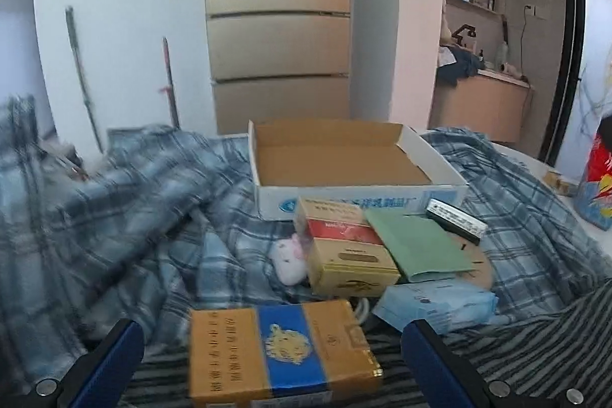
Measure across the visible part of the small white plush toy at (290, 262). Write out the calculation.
Physical size ≈ 4.0 cm
Endpoints: (281, 238), (298, 284)
Size in the image = √((298 - 281)² + (284 - 238)²) = 49 px
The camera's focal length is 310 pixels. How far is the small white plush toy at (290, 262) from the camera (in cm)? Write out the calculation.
Depth = focal length · physical size / size in the image = 310 · 4.0 / 49 = 25.3 cm
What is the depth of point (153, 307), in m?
0.21
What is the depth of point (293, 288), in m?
0.24
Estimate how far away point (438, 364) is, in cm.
7.8
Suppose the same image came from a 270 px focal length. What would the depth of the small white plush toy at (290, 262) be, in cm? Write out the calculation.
Depth = focal length · physical size / size in the image = 270 · 4.0 / 49 = 22.0 cm
